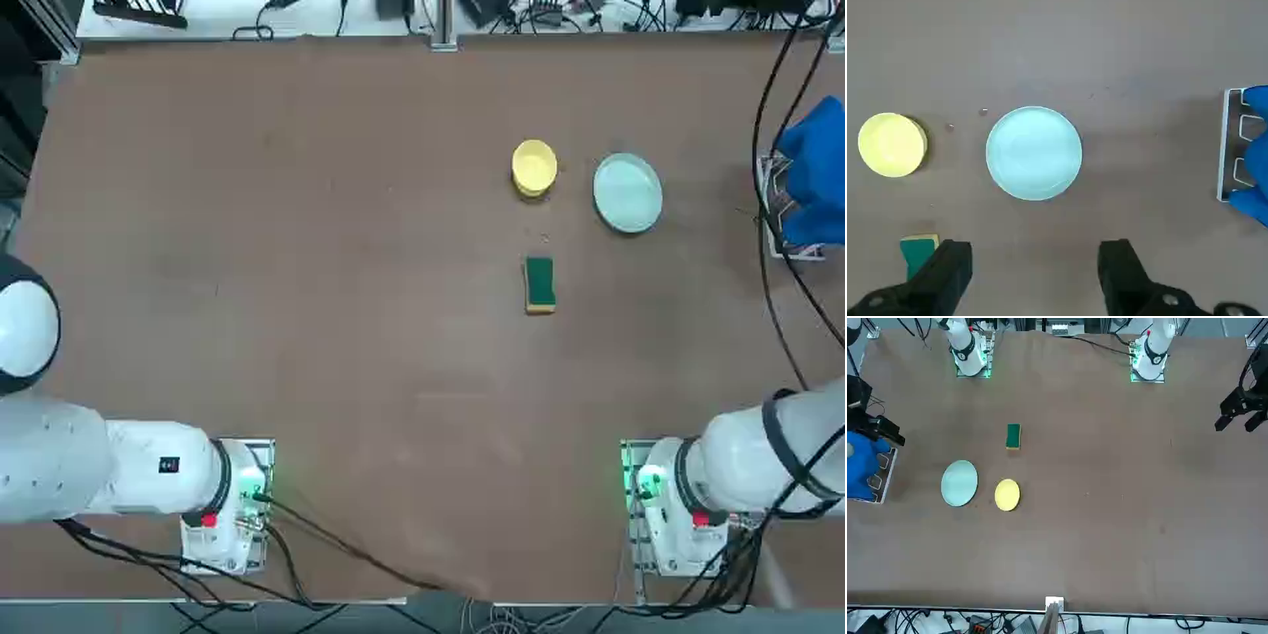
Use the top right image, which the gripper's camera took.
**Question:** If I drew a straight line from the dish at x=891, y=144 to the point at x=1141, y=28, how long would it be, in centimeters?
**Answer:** About 52.4 cm, straight-line.

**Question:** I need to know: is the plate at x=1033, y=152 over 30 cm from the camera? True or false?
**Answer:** true

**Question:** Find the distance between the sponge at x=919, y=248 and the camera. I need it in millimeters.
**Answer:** The sponge at x=919, y=248 sits about 595 mm away.

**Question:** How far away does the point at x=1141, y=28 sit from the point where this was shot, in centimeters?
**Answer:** Its depth is about 54.4 cm.

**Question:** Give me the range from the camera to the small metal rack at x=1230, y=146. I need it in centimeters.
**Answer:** Approximately 58.4 cm.

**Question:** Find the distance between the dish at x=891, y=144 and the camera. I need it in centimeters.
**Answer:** The camera is 57.1 cm from the dish at x=891, y=144.

